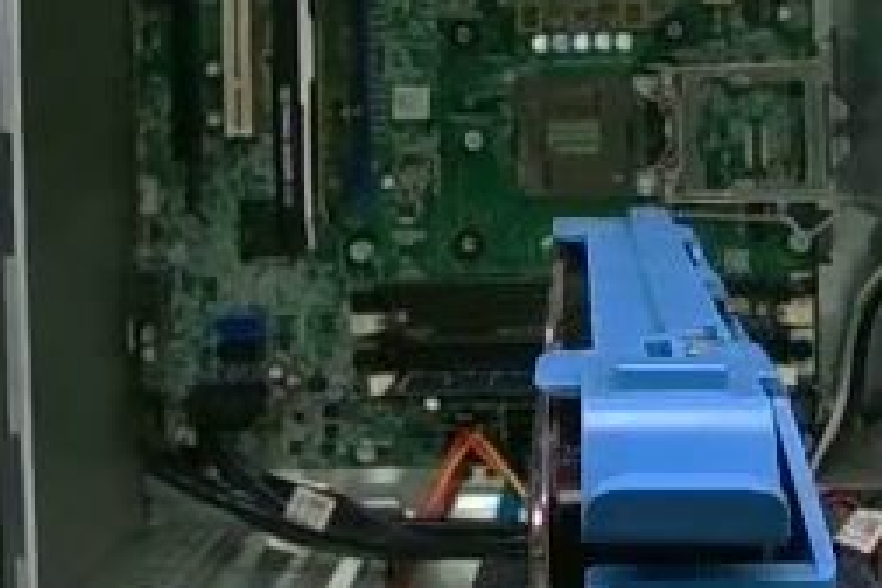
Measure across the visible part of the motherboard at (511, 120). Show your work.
Actual size ≈ 24.3 cm
Edges: (142, 124), (832, 117)
Apparent size = √((832 - 142)² + (124 - 117)²) = 690 px
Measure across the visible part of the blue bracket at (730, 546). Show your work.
Actual size ≈ 2.1 cm
Edges: (594, 561), (827, 536)
Apparent size = √((827 - 594)² + (561 - 536)²) = 234 px
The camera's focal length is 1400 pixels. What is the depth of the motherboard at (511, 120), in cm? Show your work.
Depth = focal length · actual size / apparent size = 1400 · 24.3 / 690 = 49.3 cm
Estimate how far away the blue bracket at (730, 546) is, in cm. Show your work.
Depth = focal length · actual size / apparent size = 1400 · 2.1 / 234 = 12.6 cm
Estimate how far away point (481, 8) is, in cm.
49.5
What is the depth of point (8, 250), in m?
0.347
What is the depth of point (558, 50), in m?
0.491
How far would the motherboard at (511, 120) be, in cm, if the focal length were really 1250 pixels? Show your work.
Depth = focal length · actual size / apparent size = 1250 · 24.3 / 690 = 44.0 cm
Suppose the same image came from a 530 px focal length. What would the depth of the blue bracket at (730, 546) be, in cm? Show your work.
Depth = focal length · actual size / apparent size = 530 · 2.1 / 234 = 4.8 cm
